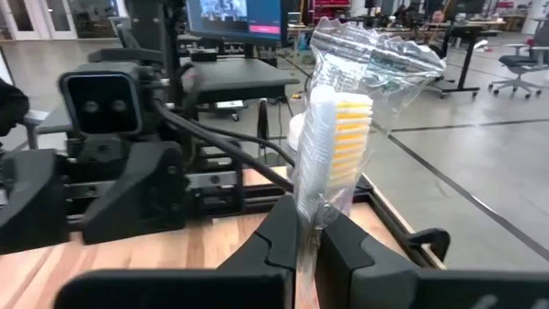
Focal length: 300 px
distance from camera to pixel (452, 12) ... 431.7 cm
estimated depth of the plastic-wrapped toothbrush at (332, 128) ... 7.9 cm
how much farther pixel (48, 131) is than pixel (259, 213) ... 21.6 cm
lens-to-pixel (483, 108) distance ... 418.1 cm
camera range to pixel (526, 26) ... 498.7 cm
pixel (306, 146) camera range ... 8.3 cm
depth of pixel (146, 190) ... 17.7 cm
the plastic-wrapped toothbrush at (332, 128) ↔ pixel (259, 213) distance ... 52.6 cm
